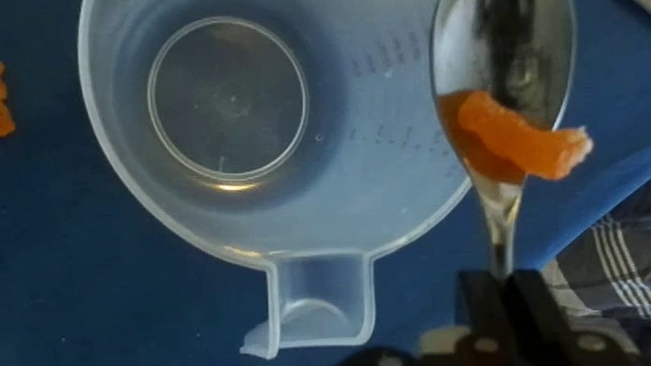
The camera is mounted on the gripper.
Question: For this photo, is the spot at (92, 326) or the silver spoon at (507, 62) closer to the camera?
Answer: The silver spoon at (507, 62)

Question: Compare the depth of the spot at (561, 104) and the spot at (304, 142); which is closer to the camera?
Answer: The spot at (561, 104)

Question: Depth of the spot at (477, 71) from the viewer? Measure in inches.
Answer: 6.5 in

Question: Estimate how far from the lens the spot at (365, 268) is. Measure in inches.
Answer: 8.6 in

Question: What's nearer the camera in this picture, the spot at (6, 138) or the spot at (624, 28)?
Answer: The spot at (6, 138)

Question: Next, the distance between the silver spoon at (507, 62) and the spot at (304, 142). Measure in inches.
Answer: 7.2 in

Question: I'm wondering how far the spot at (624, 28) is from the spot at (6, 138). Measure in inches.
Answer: 13.1 in

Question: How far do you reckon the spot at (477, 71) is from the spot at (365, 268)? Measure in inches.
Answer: 3.1 in

